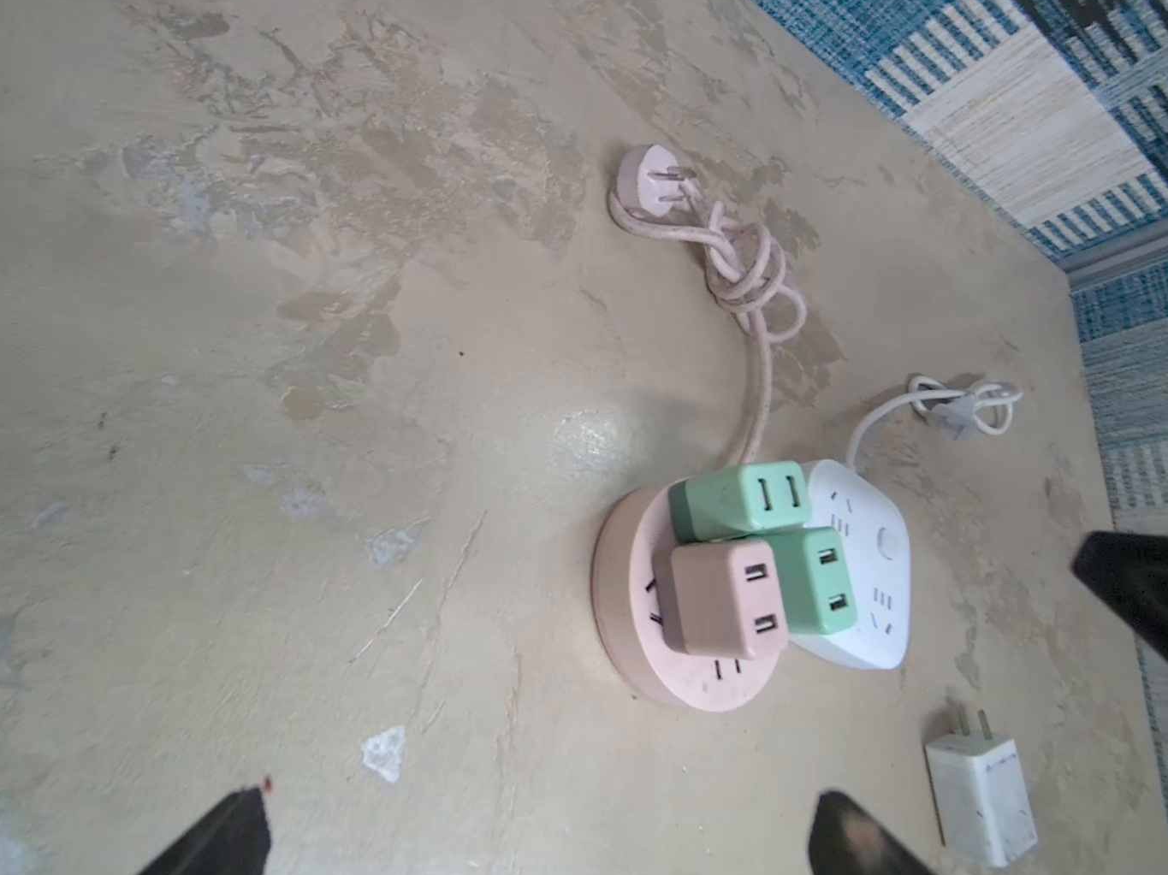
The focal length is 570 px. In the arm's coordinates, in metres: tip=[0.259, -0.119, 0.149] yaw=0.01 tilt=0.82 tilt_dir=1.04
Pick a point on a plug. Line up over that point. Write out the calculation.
Plug: pixel (746, 499)
Going straight down, the gripper lands at: (348, 653)
Error right in the picture ≈ 0.136 m
Error up in the picture ≈ 0.054 m
Picture right, in the arm's axes = (cos(yaw), sin(yaw)) = (cos(0.01), sin(0.01)) = (1.000, 0.010)
Picture up, in the arm's axes = (-sin(yaw), cos(yaw)) = (-0.010, 1.000)
Move = error right × picture right + error up × picture up = 0.136 × (1.000, 0.010) + 0.054 × (-0.010, 1.000) = (0.135, 0.055) m
Goal = tip + move = (0.259, -0.119) + (0.135, 0.055) = (0.394, -0.064) m
Distance to move = √(0.135² + 0.055²) = 0.146 m
Lined up already (within 0.02 m)? 0.146 ≥ 0.02, so no
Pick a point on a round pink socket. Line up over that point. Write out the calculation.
Round pink socket: pixel (712, 684)
Going straight down, the gripper lands at: (348, 653)
Error right in the picture ≈ 0.153 m
Error up in the picture ≈ -0.020 m
Picture right, in the arm's axes = (cos(yaw), sin(yaw)) = (cos(0.01), sin(0.01)) = (1.000, 0.010)
Picture up, in the arm's axes = (-sin(yaw), cos(yaw)) = (-0.010, 1.000)
Move = error right × picture right + error up × picture up = 0.153 × (1.000, 0.010) + (-0.020) × (-0.010, 1.000) = (0.153, -0.018) m
Goal = tip + move = (0.259, -0.119) + (0.153, -0.018) = (0.412, -0.137) m
Distance to move = √(0.153² + (-0.018)²) = 0.154 m
Lined up already (within 0.02 m)? 0.154 ≥ 0.02, so no
